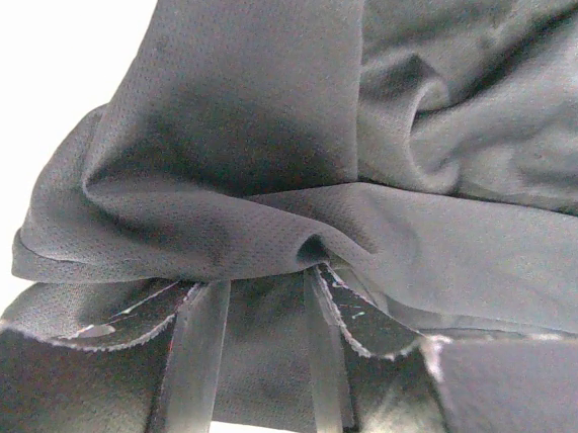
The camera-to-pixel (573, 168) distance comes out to 167 mm.
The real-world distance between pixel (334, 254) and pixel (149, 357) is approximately 85 mm.
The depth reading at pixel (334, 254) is 139 mm.
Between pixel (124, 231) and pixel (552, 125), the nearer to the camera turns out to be pixel (124, 231).
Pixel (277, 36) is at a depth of 108 mm.
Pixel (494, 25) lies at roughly 152 mm from the camera.
